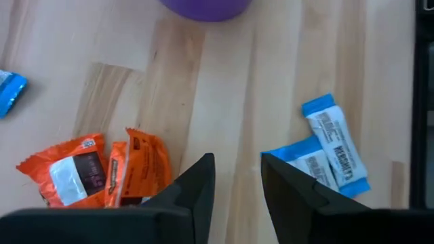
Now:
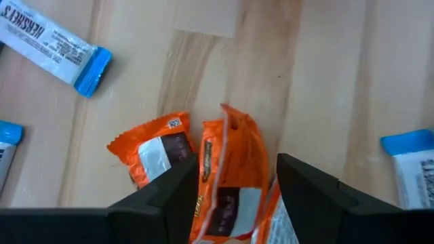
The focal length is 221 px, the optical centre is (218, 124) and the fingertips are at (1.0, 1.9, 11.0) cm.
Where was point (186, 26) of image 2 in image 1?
[103, 59]
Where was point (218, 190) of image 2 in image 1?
[120, 199]
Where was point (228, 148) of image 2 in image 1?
[129, 165]
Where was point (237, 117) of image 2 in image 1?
[140, 139]
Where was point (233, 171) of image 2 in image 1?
[135, 183]
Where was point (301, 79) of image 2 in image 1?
[201, 107]
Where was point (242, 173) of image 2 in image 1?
[143, 185]
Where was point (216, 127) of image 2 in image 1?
[122, 148]
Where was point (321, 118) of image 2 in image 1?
[217, 138]
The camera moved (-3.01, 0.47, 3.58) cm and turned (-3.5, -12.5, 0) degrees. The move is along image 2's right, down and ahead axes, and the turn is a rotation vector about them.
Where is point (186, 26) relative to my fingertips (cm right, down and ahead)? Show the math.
Same point in image 1: (103, 59)
Lens distortion: small
Corrected for the turn = (103, 59) rotated by (3.5, 12.5, 0) degrees = (157, 50)
Parallax in x = 157 - 186 = -29 px
Pixels from centre = 157 - 218 = -61 px
Depth = (focal length · move right - pixels from centre · move ahead) / parallax = (221 · (-3.01) - (-61) · 3.58) / (-29) = (-665.21 - (-218.38)) / (-29) = -446.83 / (-29) = 15.4 cm
Right of the camera = (x - centre x) · depth / focal length = (186 - 218) · 15.4 / 221 = -2.2 cm
Down from the camera = (y - centre y) · depth / focal length = (26 - 124) · 15.4 / 221 = -6.8 cm
Offset = (right, down, depth) - fingertips = (-2.2, -6.8, 15.4) - (1.0, 1.9, 11.0) = (-3.2, -8.7, 4.4) cm
Between the fingers? no
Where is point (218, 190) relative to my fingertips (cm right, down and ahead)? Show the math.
Same point in image 1: (120, 199)
Lens distortion: small
Corrected for the turn = (120, 199) rotated by (3.5, 12.5, 0) degrees = (175, 180)
Parallax in x = 175 - 218 = -43 px
Pixels from centre = 175 - 218 = -43 px
Depth = (focal length · move right - pixels from centre · move ahead) / parallax = (221 · (-3.01) - (-43) · 3.58) / (-43) = (-665.21 - (-153.94)) / (-43) = -511.27 / (-43) = 11.9 cm
Right of the camera = (x - centre x) · depth / focal length = (218 - 218) · 11.9 / 221 = 0.0 cm
Down from the camera = (y - centre y) · depth / focal length = (190 - 124) · 11.9 / 221 = 3.6 cm
Offset = (right, down, depth) - fingertips = (0.0, 3.6, 11.9) - (1.0, 1.9, 11.0) = (-1.0, 1.7, 0.9) cm
Between the fingers? no
